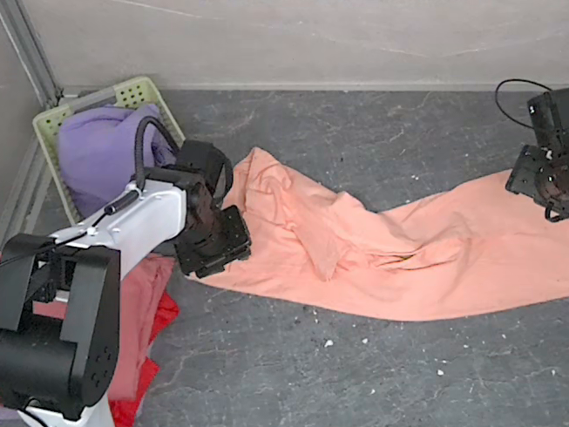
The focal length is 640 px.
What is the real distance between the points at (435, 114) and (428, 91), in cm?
6.0
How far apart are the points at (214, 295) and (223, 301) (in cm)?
1.8
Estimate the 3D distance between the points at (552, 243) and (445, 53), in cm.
40.5
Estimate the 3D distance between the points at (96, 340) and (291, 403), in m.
0.431
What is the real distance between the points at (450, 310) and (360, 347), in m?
0.147
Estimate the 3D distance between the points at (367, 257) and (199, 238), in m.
0.292
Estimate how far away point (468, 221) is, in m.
1.029
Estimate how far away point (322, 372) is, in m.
0.889
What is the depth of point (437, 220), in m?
1.041
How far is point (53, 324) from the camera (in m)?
0.519
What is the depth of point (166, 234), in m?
0.683
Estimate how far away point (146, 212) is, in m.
0.629
